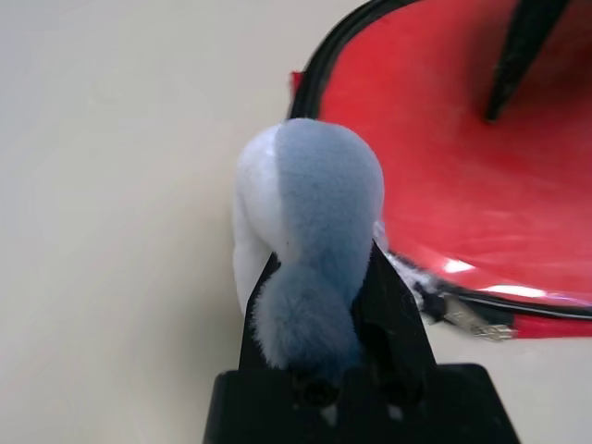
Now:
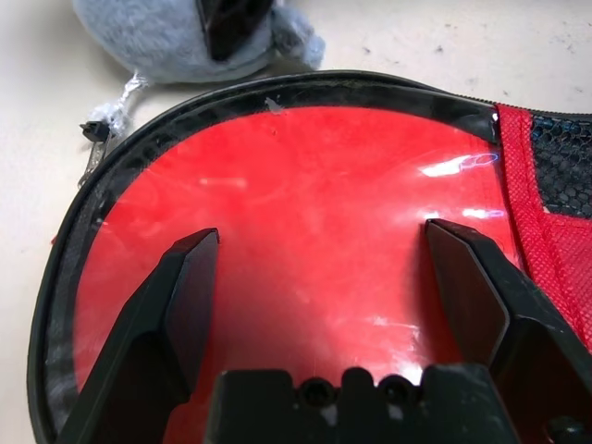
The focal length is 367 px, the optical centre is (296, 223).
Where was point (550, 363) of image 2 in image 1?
on the gripper
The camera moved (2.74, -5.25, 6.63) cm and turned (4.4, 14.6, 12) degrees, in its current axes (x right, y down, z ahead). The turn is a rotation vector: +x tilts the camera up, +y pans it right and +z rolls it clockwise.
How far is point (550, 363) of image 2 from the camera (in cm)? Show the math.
Match in image 1: it moves with the camera, so can't triangulate
Depth ≈ 6.8 cm
